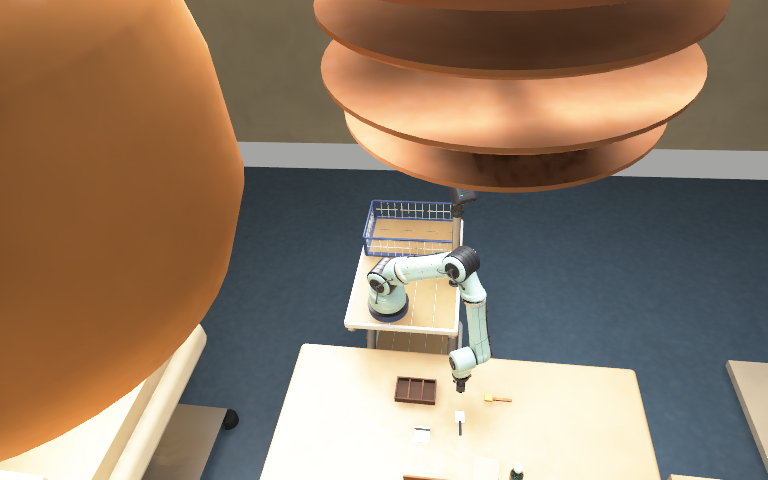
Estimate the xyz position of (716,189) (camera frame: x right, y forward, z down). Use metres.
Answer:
(2.637, 4.087, -0.400)

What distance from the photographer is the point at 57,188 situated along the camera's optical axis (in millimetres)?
421

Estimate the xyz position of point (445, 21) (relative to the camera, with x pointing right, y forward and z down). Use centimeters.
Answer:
(10.1, 84.2, -35.7)

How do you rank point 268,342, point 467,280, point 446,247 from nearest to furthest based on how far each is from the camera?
point 467,280 < point 446,247 < point 268,342

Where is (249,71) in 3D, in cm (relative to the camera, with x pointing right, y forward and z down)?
(-120.0, 459.9, -150.4)

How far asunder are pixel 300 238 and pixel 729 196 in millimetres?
3357

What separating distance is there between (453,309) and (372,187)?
242.9 centimetres

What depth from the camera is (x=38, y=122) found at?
0.402 meters

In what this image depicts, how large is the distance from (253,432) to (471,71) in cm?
263.7

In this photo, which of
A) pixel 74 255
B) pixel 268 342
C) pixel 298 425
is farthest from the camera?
pixel 268 342

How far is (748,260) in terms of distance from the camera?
11.536 feet

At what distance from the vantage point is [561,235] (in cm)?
382.6

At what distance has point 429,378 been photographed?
210.9cm

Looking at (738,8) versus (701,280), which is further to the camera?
(738,8)

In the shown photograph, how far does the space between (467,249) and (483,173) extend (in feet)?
2.728

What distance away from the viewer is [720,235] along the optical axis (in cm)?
371.0

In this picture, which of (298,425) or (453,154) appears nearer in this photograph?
(453,154)

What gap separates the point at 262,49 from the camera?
444.0cm

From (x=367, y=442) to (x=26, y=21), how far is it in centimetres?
179.7

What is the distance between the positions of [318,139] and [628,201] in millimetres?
2803

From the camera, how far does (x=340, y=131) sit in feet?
16.041

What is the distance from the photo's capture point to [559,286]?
11.367 feet
